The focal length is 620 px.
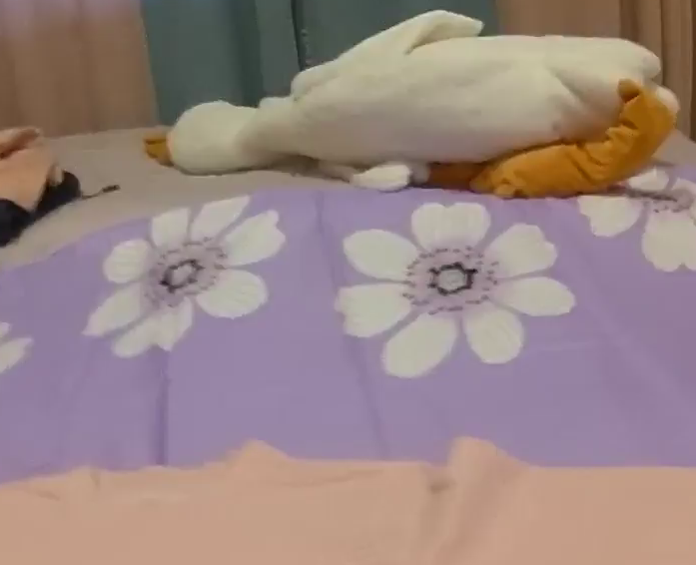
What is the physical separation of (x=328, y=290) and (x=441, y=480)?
279 mm

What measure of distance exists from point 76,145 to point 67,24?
38.2 cm

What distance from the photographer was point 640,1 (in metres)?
1.27

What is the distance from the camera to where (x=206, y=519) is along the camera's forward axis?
355 mm

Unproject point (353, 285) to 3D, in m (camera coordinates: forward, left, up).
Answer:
(0.609, -0.006, -0.003)

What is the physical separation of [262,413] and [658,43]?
1.37 meters

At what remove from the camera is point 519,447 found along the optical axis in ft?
1.32

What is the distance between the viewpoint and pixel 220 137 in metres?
0.96

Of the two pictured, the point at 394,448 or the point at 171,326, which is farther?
the point at 171,326

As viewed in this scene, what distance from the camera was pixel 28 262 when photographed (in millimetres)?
746

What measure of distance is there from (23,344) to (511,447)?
0.53 meters

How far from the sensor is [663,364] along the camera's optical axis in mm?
475

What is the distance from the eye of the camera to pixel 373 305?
0.58m

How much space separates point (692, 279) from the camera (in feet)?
1.94

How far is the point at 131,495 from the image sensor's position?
0.38 meters

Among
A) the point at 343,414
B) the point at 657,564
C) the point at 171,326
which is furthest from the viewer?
the point at 171,326

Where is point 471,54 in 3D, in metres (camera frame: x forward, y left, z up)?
(0.697, -0.149, 0.278)

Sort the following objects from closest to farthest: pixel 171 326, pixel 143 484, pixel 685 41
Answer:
pixel 143 484 < pixel 171 326 < pixel 685 41

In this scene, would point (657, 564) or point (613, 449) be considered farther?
point (613, 449)

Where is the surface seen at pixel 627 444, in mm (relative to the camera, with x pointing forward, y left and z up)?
(395, -201, -105)

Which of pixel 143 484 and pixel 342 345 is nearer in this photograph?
pixel 143 484

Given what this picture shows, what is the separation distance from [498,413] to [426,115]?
40.6cm

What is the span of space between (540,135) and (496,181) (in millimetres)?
80
